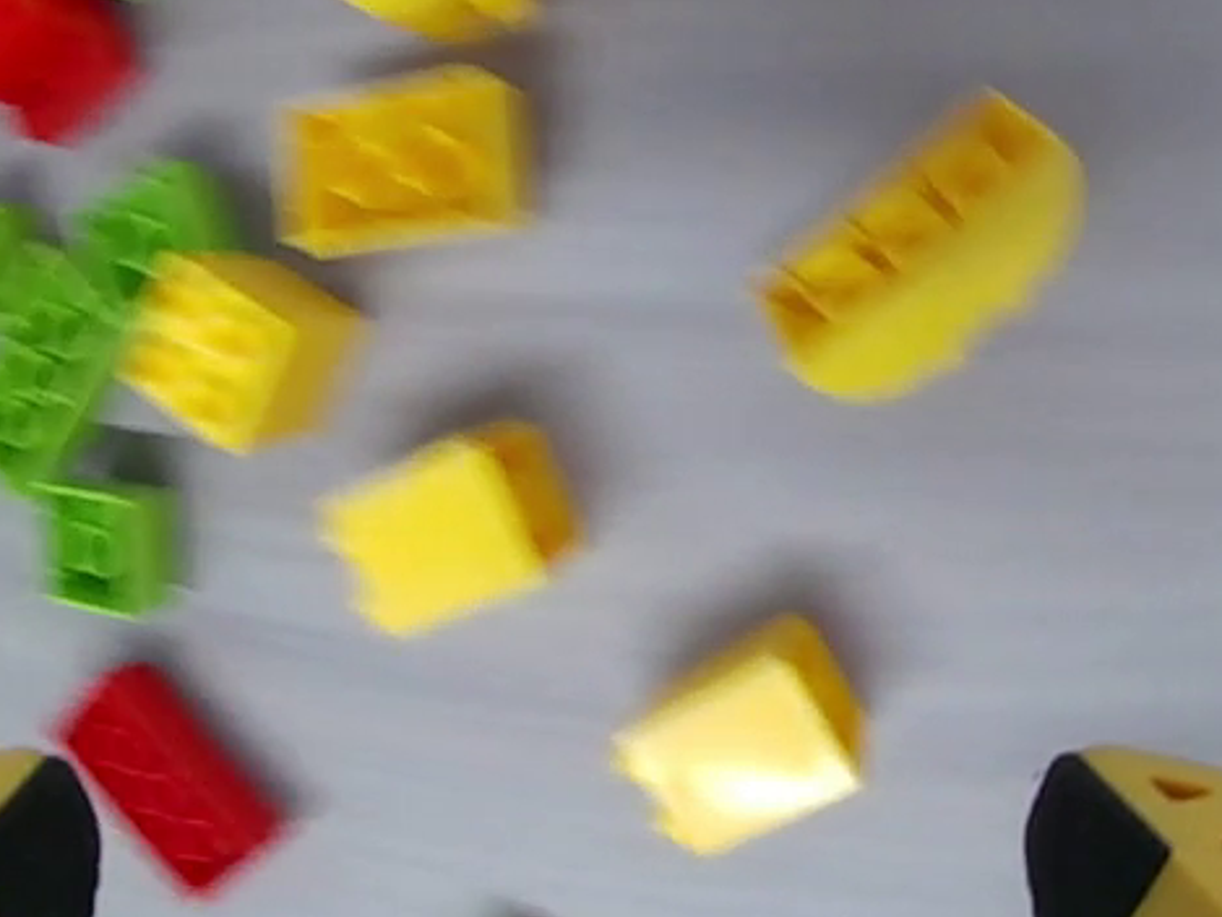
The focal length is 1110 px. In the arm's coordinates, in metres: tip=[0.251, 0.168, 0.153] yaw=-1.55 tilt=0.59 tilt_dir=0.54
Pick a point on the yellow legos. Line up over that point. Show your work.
Yellow legos: at (449, 527)
Going straight down, the gripper lands at: (811, 539)
Error right in the image ≈ -0.067 m
Error up in the image ≈ 0.005 m
Image right, in the arm's axes = (cos(yaw), sin(yaw)) = (cos(-1.55), sin(-1.55)) = (0.021, -1.000)
Image up, in the arm's axes = (-sin(yaw), cos(yaw)) = (1.000, 0.021)
Move = error right × image right + error up × image up = -0.067 × (0.021, -1.000) + 0.005 × (1.000, 0.021) = (0.004, 0.067) m
Goal = tip + move = (0.251, 0.168) + (0.004, 0.067) = (0.255, 0.235) m
Distance to move = √(0.004² + 0.067²) = 0.067 m
Lined up before the move (within 0.02 m)? 0.067 ≥ 0.02, so no
